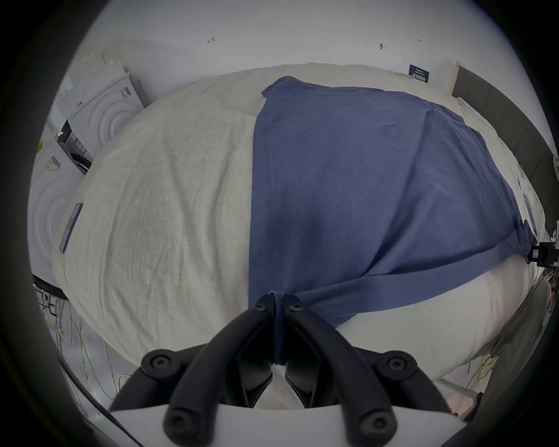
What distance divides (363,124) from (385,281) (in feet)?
0.745

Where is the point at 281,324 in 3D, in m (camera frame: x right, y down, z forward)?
(0.001, 0.059, 0.085)

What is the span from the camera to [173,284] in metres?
0.129

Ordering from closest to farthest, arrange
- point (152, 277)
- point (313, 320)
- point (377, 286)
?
point (313, 320) < point (377, 286) < point (152, 277)

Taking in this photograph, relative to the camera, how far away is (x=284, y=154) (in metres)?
0.187

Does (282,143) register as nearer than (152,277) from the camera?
No

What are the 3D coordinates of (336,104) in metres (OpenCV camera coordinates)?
(0.103, -0.220, 0.241)

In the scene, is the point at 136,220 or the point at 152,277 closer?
the point at 152,277

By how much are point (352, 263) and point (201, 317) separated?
0.433 feet

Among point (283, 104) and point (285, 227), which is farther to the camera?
point (283, 104)

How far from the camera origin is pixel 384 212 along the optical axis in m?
0.134

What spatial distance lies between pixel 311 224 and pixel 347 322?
8.6cm

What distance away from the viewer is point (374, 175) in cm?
15.6

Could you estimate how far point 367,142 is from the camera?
0.601 ft

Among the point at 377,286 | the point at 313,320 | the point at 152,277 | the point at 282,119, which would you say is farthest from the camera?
the point at 282,119

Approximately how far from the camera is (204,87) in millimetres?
480

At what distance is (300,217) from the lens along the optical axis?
14.4 centimetres

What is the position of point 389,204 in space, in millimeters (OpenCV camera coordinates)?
(107, -19, 137)

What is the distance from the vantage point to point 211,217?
0.518ft

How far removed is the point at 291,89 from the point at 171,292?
38.9 cm

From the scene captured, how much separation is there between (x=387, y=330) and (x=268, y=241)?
0.413 feet

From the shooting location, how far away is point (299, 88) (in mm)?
273

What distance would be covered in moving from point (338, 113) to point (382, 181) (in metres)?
0.156
